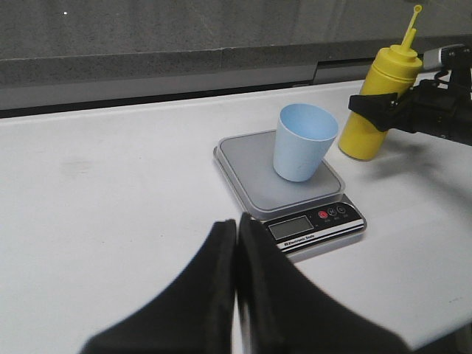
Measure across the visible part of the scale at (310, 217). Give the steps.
True size ~ 20.7 cm
Opposite edges: (239, 136), (340, 246)
Apparent size = sqrt((340 - 239)**2 + (246 - 136)**2) = 149 px
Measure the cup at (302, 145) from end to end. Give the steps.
True size ~ 10.0 cm
Opposite edges: (295, 181), (312, 105)
Apparent size = sqrt((312 - 295)**2 + (181 - 105)**2) = 78 px
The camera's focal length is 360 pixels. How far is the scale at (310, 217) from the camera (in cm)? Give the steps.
Depth = focal length * true size / apparent size = 360 * 20.7 / 149 = 50.0 cm
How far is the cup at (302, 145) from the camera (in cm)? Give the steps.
Depth = focal length * true size / apparent size = 360 * 10.0 / 78 = 46.2 cm
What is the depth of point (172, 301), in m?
0.072
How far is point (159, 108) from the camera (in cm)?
62.1
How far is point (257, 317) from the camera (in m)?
0.071
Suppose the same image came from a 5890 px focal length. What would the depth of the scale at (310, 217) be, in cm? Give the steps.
Depth = focal length * true size / apparent size = 5890 * 20.7 / 149 = 818.3 cm
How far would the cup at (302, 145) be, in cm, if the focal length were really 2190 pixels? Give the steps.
Depth = focal length * true size / apparent size = 2190 * 10.0 / 78 = 280.8 cm
